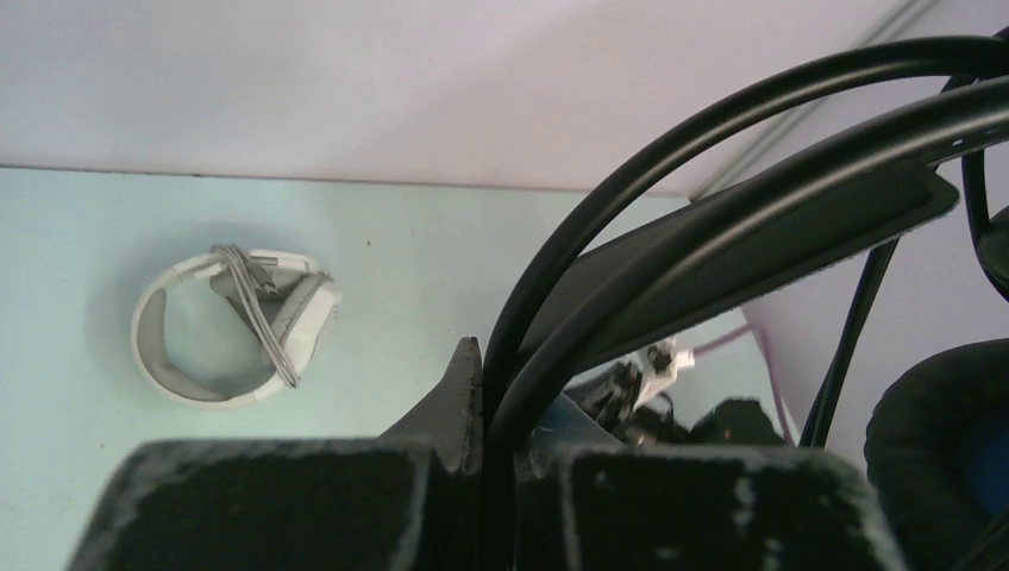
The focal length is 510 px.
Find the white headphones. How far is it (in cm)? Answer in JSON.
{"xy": [254, 276], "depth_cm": 53.4}
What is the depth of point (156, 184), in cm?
64.5
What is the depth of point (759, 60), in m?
0.76
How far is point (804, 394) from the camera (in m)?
0.90
